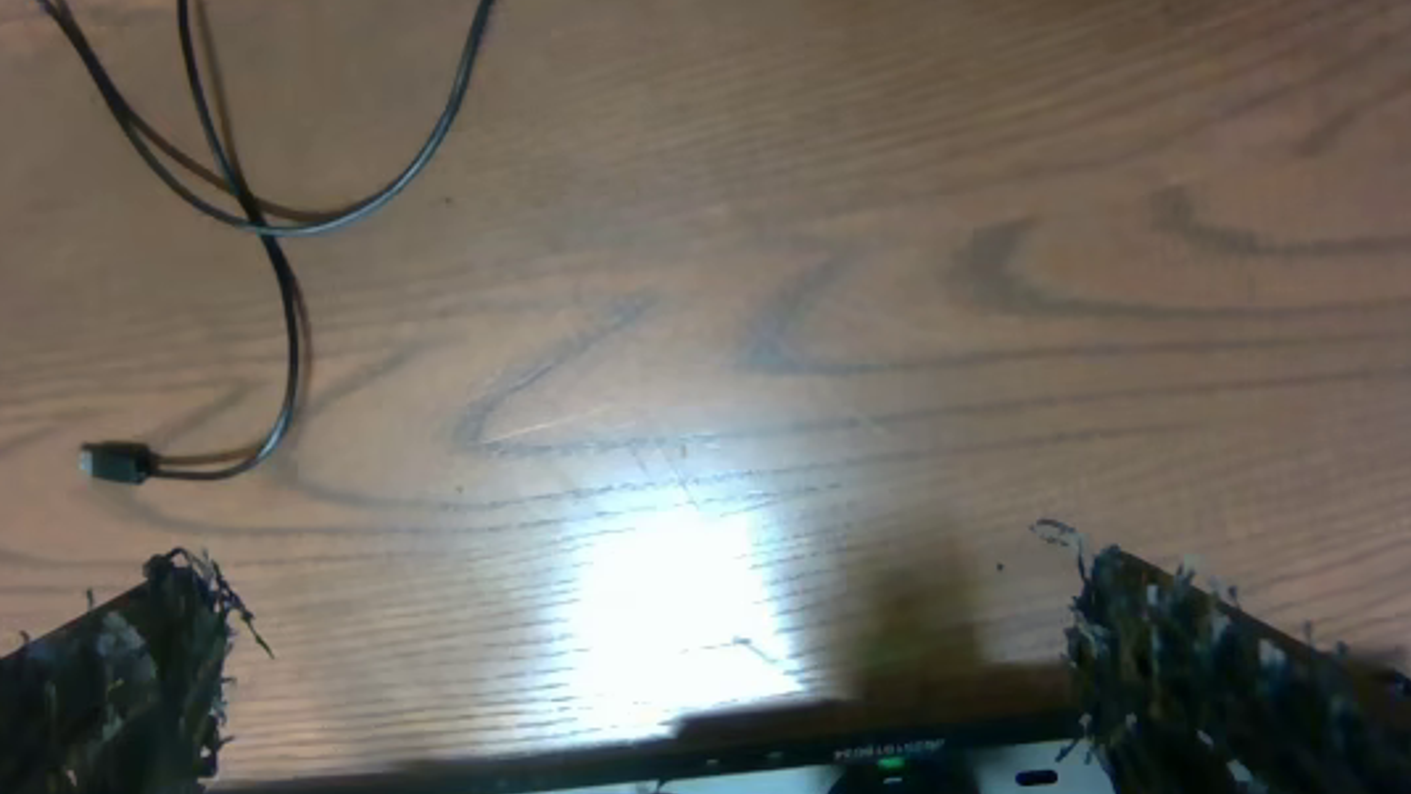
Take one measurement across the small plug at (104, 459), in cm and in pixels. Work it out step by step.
Actual size ≈ 3.7 cm
Edges: (79, 457), (153, 465)
Size in the image = √((153 − 79)² + (465 − 457)²) = 74 px
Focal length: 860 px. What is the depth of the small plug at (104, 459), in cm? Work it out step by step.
Depth = focal length × actual size ÷ size in the image = 860 × 3.7 ÷ 74 = 43.0 cm
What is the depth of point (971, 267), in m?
0.350
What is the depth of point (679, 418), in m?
0.377
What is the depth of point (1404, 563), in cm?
33.1
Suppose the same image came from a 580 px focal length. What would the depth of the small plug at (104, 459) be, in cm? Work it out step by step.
Depth = focal length × actual size ÷ size in the image = 580 × 3.7 ÷ 74 = 29.0 cm
